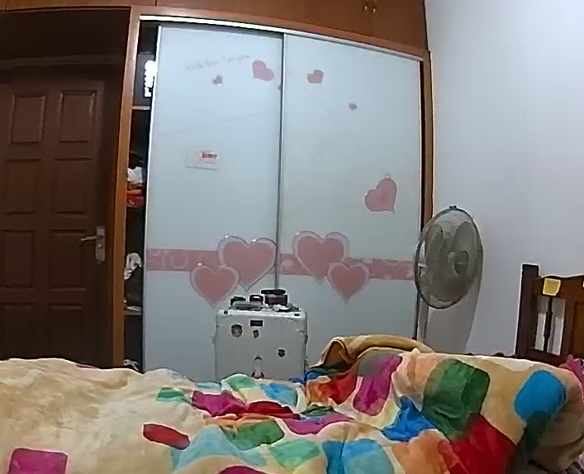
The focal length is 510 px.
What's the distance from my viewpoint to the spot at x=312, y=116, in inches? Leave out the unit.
98
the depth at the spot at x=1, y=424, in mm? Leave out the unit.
694
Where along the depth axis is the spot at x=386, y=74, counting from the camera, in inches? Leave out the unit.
103
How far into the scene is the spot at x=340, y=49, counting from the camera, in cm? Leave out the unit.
254
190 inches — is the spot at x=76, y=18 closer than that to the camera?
Yes.
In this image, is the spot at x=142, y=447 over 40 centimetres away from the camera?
Yes.
